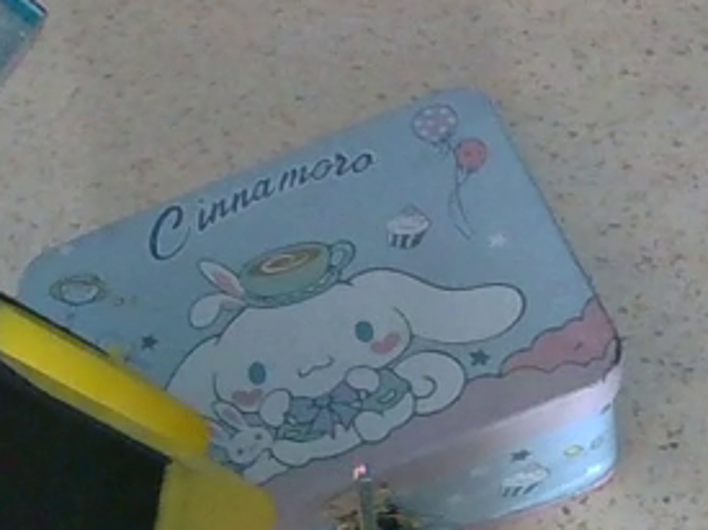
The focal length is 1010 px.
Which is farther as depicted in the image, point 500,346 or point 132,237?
point 132,237

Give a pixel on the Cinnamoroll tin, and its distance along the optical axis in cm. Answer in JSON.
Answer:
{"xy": [328, 338], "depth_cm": 30.6}

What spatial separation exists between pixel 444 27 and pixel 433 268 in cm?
21.1

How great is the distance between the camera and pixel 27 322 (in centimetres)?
24.1

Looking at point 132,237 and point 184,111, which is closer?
point 132,237

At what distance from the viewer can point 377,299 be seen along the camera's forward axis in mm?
309

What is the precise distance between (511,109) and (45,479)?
328mm

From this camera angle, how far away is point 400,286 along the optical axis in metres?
0.310

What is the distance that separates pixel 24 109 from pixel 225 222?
0.770 feet

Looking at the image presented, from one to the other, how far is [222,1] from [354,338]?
29.4cm

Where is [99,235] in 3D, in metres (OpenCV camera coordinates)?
(-0.088, -0.010, 0.355)

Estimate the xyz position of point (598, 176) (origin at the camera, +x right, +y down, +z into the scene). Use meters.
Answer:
(0.100, -0.036, 0.414)

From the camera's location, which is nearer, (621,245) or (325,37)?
(621,245)

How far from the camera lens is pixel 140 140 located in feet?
1.622

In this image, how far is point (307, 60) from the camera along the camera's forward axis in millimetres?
499

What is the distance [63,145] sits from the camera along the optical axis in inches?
19.91

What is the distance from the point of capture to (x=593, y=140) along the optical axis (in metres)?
0.425

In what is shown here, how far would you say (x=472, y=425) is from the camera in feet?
0.909
